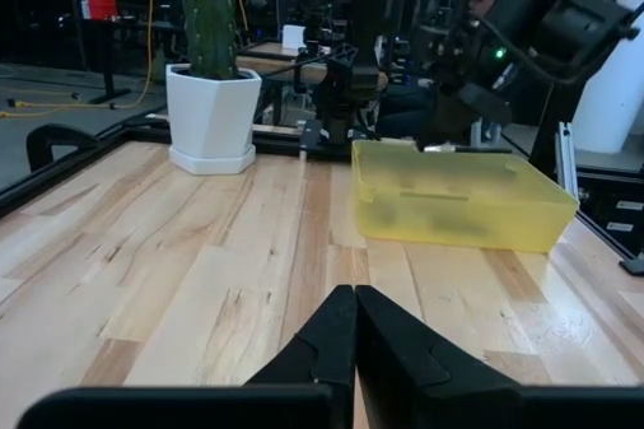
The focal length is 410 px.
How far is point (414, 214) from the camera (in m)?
0.474
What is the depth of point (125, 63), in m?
4.480
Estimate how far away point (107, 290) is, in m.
0.359
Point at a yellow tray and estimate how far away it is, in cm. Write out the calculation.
Position in the image: (452, 211)
Opposite edges: (354, 187), (577, 208)
Span in the image = √((577 - 354)² + (208 - 187)²) = 224 px
True span ≈ 25.0 cm
Depth = focal length · true span / span in the image = 410 · 25.0 / 224 = 45.8 cm
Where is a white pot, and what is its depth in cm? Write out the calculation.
Position in the image: (211, 106)
Opposite edges: (213, 80), (213, 173)
Span in the image = 173 - 80 = 93 px
True span ≈ 13.3 cm
Depth = focal length · true span / span in the image = 410 · 13.3 / 93 = 58.6 cm
